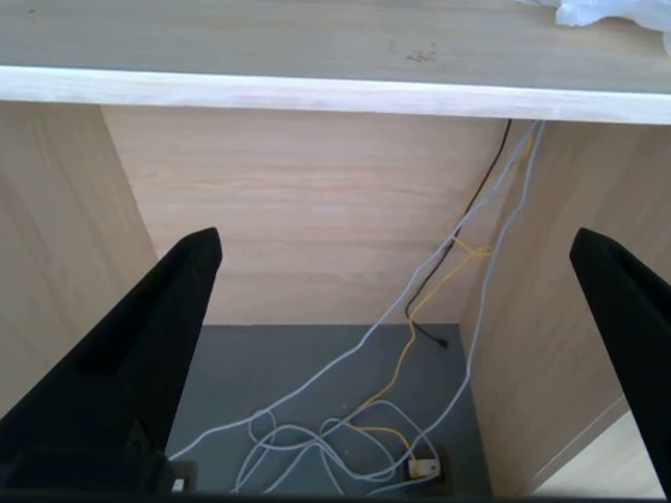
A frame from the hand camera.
Which one's nearer, point [341, 469] or point [643, 67]? Answer: point [643, 67]
Point [317, 62] from point [605, 420], distance? Answer: ~63.3 cm
i need the depth for point [290, 324] Answer: ~131.4 cm
Camera distance of point [317, 62]? Answer: ~24.8 cm
Could you estimate how far point [209, 163] is from the camera? Answer: ~92.6 cm
In this picture, how far from the camera is point [605, 420]? Answer: ~62.1 cm
quick q: point [236, 123] under 40 cm from the cam? Write 1 for yes and 0 for no. Answer: 0
Compute the norm of the vector from point [290, 324] to point [341, 469]. Answer: ~41.1 cm
